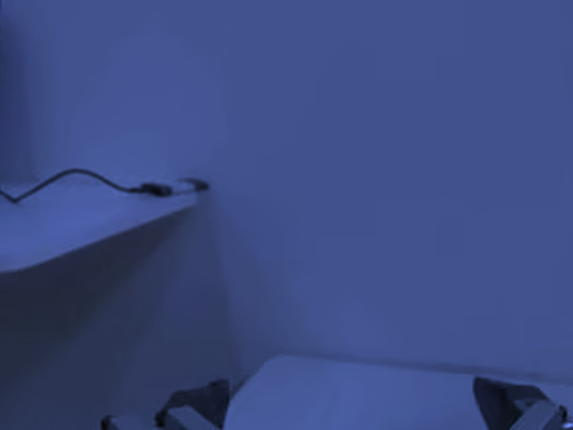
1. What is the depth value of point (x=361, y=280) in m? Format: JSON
{"estimate_m": 0.74}
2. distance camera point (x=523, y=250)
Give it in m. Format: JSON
{"estimate_m": 0.67}
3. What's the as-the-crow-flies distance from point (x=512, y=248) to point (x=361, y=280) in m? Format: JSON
{"estimate_m": 0.18}
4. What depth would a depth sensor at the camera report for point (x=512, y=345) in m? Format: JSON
{"estimate_m": 0.69}
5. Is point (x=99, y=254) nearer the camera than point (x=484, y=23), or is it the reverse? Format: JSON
{"estimate": "point (x=484, y=23)"}
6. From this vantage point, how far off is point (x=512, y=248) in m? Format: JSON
{"estimate_m": 0.68}
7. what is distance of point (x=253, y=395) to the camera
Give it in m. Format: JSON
{"estimate_m": 0.68}
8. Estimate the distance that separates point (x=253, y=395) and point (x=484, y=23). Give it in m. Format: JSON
{"estimate_m": 0.48}
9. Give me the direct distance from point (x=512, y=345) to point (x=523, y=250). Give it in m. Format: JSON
{"estimate_m": 0.11}
